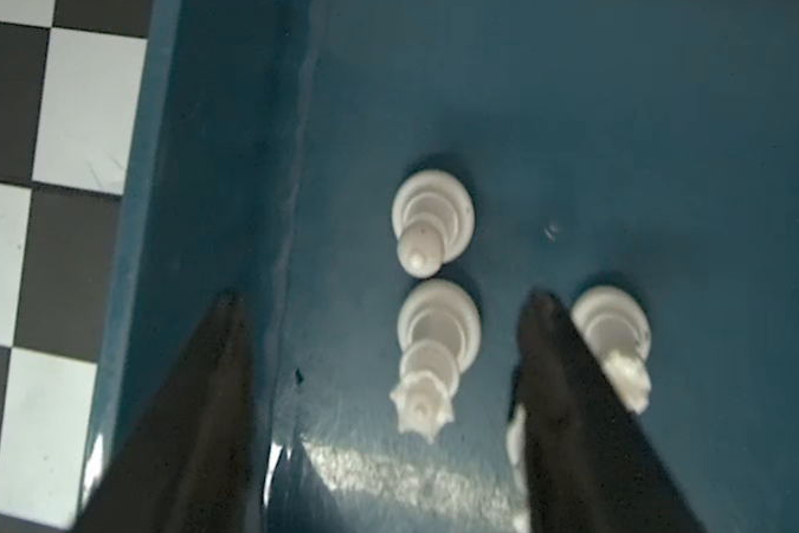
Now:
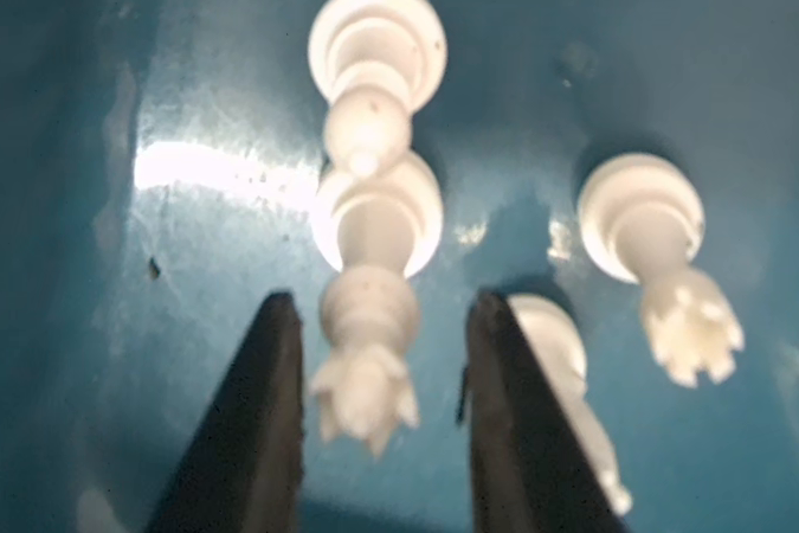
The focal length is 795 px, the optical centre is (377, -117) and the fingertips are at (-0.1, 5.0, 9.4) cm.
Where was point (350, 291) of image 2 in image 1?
[423, 355]
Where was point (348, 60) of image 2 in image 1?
[414, 213]
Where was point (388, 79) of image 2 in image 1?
[438, 224]
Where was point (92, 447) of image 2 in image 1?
out of view
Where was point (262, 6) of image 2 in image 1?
[362, 191]
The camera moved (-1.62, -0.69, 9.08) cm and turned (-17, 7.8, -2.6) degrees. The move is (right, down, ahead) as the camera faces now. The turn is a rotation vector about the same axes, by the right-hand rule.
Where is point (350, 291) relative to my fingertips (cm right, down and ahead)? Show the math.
In image 1: (423, 355)
Lens distortion: small, but non-square pixels can throw off triangulation
Depth by eye ≈ 9.8 cm
Right of the camera ≈ -0.3 cm
Down from the camera ≈ 4.7 cm
From the fingertips = (right, down, depth) - fingertips = (-0.3, 4.7, 9.8) - (-0.1, 5.0, 9.4) = (-0.2, -0.3, 0.4) cm
Between the fingers? yes
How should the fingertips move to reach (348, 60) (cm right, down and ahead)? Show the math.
In image 1: (414, 213)
Lens distortion: small, but non-square pixels can throw off triangulation
Depth by eye ≈ 11.0 cm
Right of the camera = (x - centre x) * depth / focal length = (348 - 377) * 11.0 / 795 = -0.4 cm
Down from the camera = (y - centre y) * depth / focal length = (60 - (-117)) * 11.0 / 795 = 2.4 cm
From the fingertips = (right, down, depth) - fingertips = (-0.4, 2.4, 11.0) - (-0.1, 5.0, 9.4) = (-0.3, -2.6, 1.6) cm
Between the fingers? no
